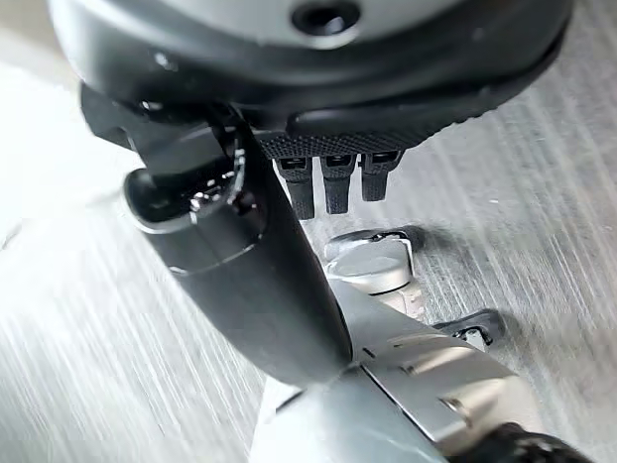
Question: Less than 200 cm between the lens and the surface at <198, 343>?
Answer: yes

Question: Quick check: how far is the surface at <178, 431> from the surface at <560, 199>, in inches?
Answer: Roughly 38.8 in in a straight line.

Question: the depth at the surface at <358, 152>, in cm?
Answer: About 8.5 cm.

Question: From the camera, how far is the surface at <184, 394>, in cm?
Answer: 72.5 cm from the camera.

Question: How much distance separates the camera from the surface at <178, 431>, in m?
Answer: It's about 0.730 m away.

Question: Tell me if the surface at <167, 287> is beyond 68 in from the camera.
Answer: no

